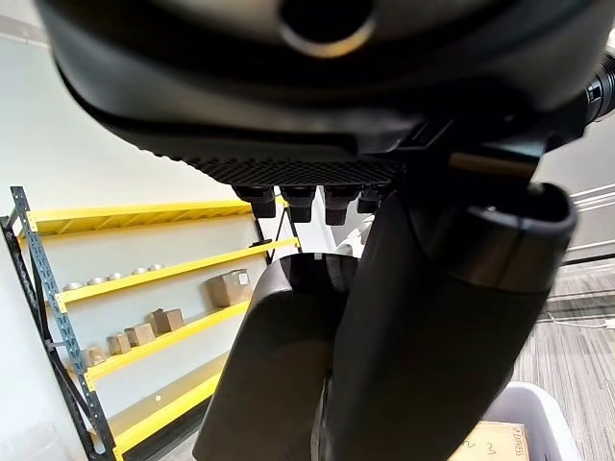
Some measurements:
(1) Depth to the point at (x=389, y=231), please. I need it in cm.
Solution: 6.7
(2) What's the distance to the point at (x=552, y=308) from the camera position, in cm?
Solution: 166.4
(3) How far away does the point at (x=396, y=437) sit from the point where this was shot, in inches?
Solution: 3.1
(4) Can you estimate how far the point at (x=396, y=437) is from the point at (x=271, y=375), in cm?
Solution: 5.3
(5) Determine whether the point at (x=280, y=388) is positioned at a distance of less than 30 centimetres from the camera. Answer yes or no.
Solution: yes
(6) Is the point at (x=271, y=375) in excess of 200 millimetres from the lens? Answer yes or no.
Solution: no
